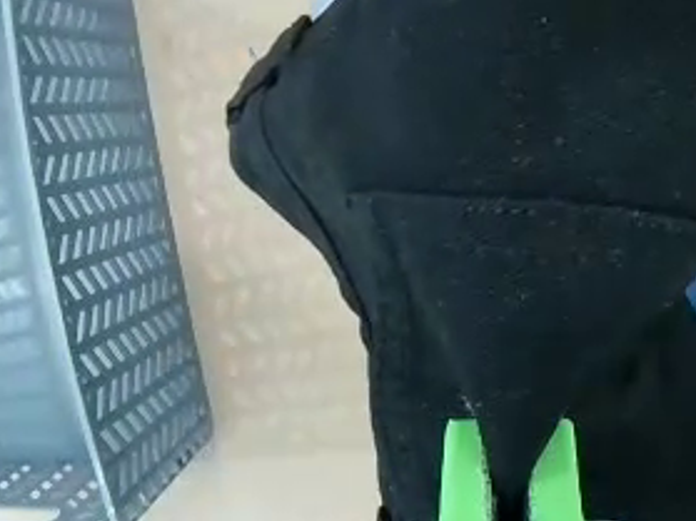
<question>Report the point-to-point distance between the spot at pixel x=36, y=46 and the spot at pixel x=370, y=140. Answer in mm.</question>
<answer>~279 millimeters</answer>
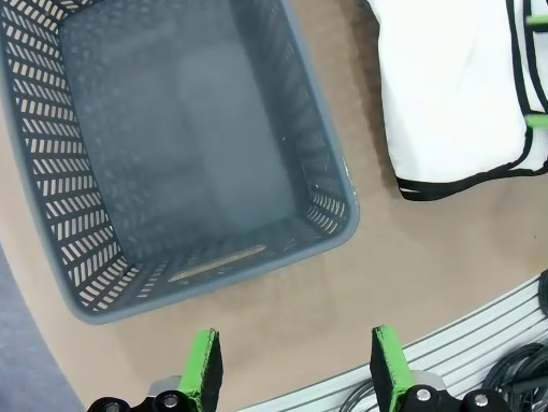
<question>Report the point-to-point distance between the spot at pixel x=128, y=409 and the spot at pixel x=380, y=351. Answer in mm.</question>
<answer>~83 millimeters</answer>
